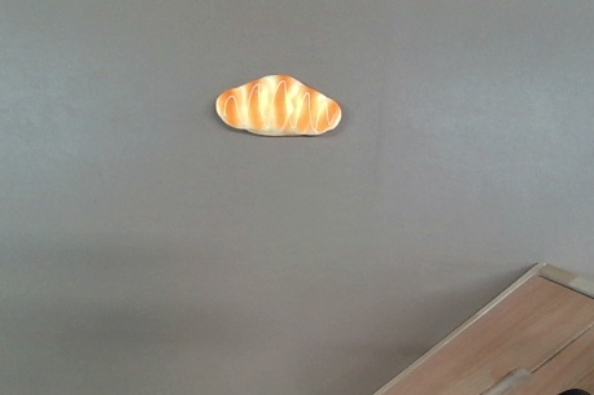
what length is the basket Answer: Not in frame.
Find the roll. Give the pixel, then the depth in cm. Answer: <278, 106>, 52.8 cm
